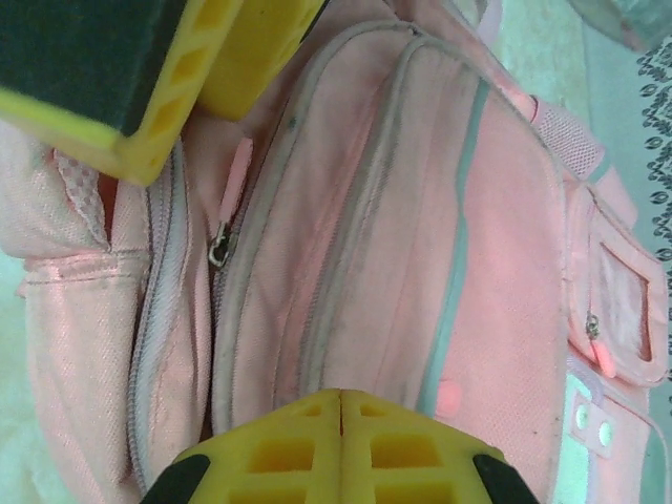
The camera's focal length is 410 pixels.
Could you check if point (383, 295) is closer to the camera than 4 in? No
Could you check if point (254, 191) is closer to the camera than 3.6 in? No
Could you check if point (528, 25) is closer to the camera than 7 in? No
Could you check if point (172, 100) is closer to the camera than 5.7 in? Yes
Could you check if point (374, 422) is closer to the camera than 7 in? Yes
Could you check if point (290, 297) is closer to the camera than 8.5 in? Yes
